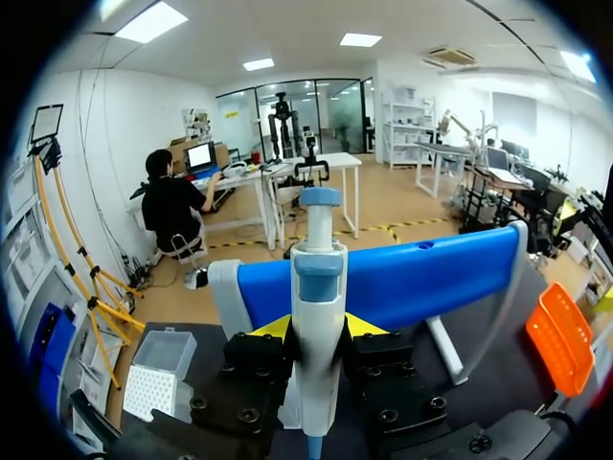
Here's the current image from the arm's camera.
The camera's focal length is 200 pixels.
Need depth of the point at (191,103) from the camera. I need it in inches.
112.3 inches
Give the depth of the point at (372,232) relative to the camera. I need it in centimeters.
201.1 centimeters
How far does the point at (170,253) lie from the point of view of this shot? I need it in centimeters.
127.7 centimeters
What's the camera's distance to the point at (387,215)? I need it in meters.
2.284 meters
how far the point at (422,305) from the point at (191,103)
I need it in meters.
4.715 meters
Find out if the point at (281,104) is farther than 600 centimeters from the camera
no
